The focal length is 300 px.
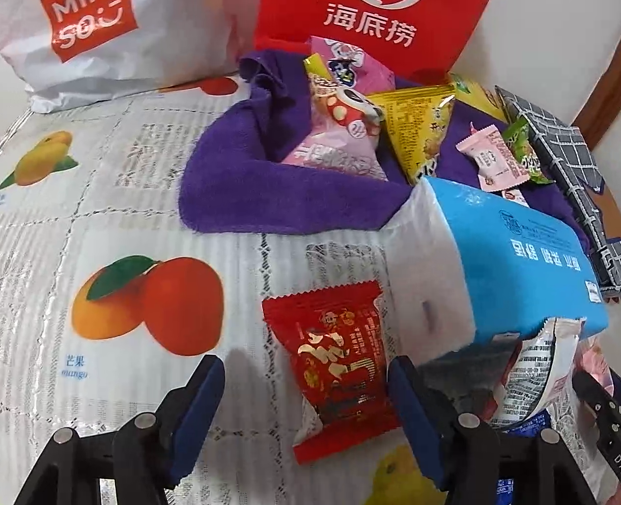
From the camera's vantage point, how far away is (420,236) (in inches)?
5.59

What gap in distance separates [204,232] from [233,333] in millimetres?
60

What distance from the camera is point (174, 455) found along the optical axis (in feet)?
0.190

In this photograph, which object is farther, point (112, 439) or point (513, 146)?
point (513, 146)

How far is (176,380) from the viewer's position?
114 mm

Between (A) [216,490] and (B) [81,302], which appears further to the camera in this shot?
(B) [81,302]

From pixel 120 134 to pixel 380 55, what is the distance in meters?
0.268

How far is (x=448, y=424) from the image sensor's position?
0.221 ft

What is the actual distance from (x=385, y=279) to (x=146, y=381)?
0.137 metres

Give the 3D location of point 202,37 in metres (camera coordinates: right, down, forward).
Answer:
(-0.102, -0.212, 0.226)

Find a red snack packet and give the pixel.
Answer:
(334,365)

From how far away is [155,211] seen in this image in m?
0.162

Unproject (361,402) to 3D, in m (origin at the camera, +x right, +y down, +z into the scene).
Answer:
(0.021, 0.060, 0.111)

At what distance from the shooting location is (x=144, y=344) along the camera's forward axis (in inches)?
4.68

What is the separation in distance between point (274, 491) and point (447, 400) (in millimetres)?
80

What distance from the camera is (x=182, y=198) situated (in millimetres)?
153

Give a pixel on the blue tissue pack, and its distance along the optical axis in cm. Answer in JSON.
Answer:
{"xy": [506, 266], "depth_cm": 11.5}

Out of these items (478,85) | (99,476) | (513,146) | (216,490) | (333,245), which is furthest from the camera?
(478,85)

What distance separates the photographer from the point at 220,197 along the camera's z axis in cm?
15.1
